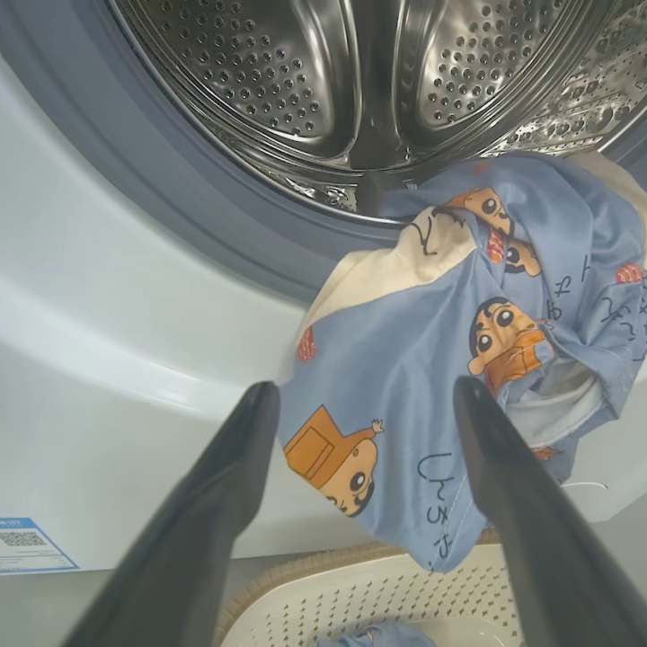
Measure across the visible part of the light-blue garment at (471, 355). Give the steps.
True span ~ 20.4 cm
Opposite edges: (368, 531), (582, 169)
Apparent span = sqrt((582 - 368)**2 + (531 - 169)**2) = 421 px
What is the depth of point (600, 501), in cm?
42.8
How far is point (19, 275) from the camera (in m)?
0.169
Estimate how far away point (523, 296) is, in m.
0.207
